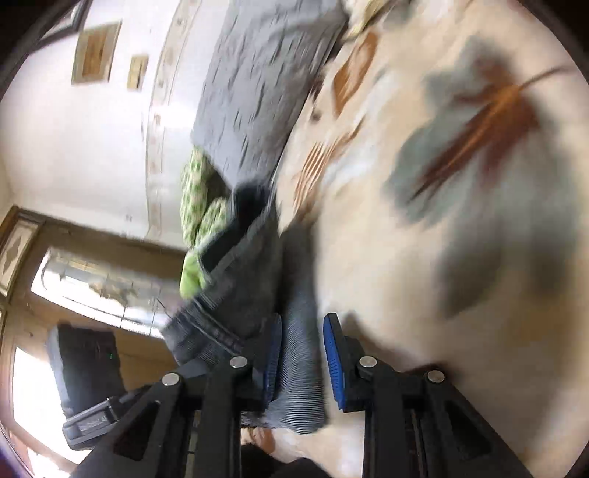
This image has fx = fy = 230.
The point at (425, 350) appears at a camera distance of 7 cm.
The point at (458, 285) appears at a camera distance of 7 cm.
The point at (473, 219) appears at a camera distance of 7 cm.
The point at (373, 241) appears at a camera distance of 12 cm.
